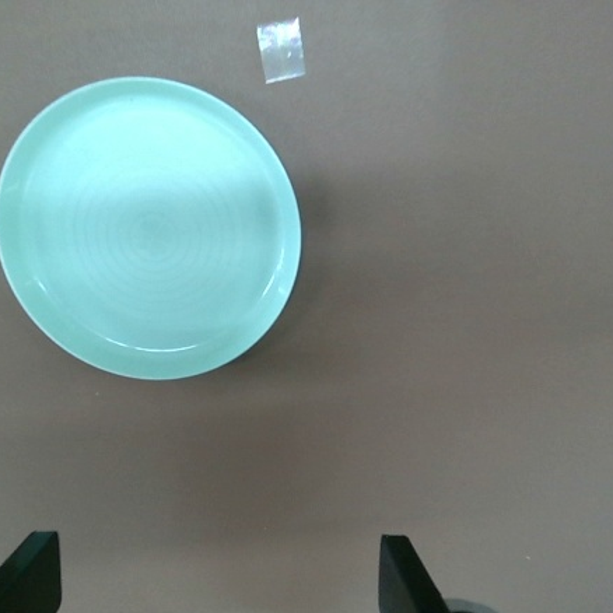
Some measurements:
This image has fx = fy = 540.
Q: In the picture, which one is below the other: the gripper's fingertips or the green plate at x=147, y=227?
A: the gripper's fingertips
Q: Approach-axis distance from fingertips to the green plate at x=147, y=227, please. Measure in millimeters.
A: 189
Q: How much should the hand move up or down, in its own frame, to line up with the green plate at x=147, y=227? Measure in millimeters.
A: 118 up
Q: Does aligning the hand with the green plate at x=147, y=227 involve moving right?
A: no
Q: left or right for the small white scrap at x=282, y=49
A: right
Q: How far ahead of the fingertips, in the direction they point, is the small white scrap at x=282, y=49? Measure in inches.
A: 6.5
